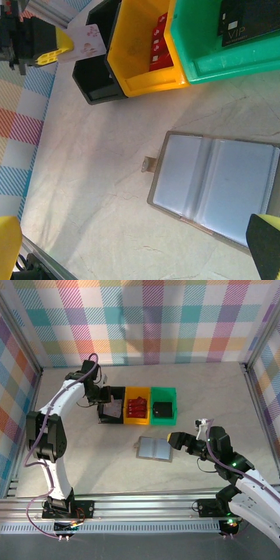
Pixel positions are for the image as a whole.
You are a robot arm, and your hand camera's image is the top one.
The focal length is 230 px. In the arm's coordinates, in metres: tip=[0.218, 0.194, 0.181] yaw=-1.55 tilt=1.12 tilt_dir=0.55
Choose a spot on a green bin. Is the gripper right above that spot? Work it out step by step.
Green bin: at (238, 61)
Going straight down, the gripper lands at: (275, 236)
Gap right in the image ≈ 0.018 m, after correcting for the viewing angle (in raw pixels, the point is left of the landing spot)
Gap up in the image ≈ 0.160 m
Image right, in the arm's axes = (cos(yaw), sin(yaw)) = (cos(-1.55), sin(-1.55)) = (0.021, -1.000)
Image up, in the arm's axes = (-sin(yaw), cos(yaw)) = (1.000, 0.021)
Move = gap right × image right + gap up × image up = 0.018 × (0.021, -1.000) + 0.160 × (1.000, 0.021) = (0.160, -0.015) m
Goal = tip + move = (0.218, 0.194) + (0.160, -0.015) = (0.378, 0.179) m
Distance to move = √(0.160² + (-0.015)²) = 0.161 m
Lined up (within 0.02 m)? 0.161 ≥ 0.02, so no
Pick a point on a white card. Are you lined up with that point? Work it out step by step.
White card: at (88, 39)
Going straight down, the gripper lands at: (275, 236)
Gap right in the image ≈ -0.178 m
Gap up in the image ≈ 0.308 m
Image right, in the arm's axes = (cos(yaw), sin(yaw)) = (cos(-1.55), sin(-1.55)) = (0.021, -1.000)
Image up, in the arm's axes = (-sin(yaw), cos(yaw)) = (1.000, 0.021)
Move = gap right × image right + gap up × image up = -0.178 × (0.021, -1.000) + 0.308 × (1.000, 0.021) = (0.304, 0.184) m
Goal = tip + move = (0.218, 0.194) + (0.304, 0.184) = (0.522, 0.378) m
Distance to move = √(0.304² + 0.184²) = 0.355 m
Lined up (within 0.02 m)? 0.355 ≥ 0.02, so no
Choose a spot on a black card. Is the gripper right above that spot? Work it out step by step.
Black card: at (255, 21)
Going straight down, the gripper lands at: (275, 236)
Gap right in the image ≈ 0.041 m, after correcting for the viewing angle (in raw pixels, the point is left of the landing spot)
Gap up in the image ≈ 0.221 m
Image right, in the arm's axes = (cos(yaw), sin(yaw)) = (cos(-1.55), sin(-1.55)) = (0.021, -1.000)
Image up, in the arm's axes = (-sin(yaw), cos(yaw)) = (1.000, 0.021)
Move = gap right × image right + gap up × image up = 0.041 × (0.021, -1.000) + 0.221 × (1.000, 0.021) = (0.222, -0.036) m
Goal = tip + move = (0.218, 0.194) + (0.222, -0.036) = (0.440, 0.158) m
Distance to move = √(0.222² + (-0.036)²) = 0.225 m
Lined up (within 0.02 m)? 0.225 ≥ 0.02, so no
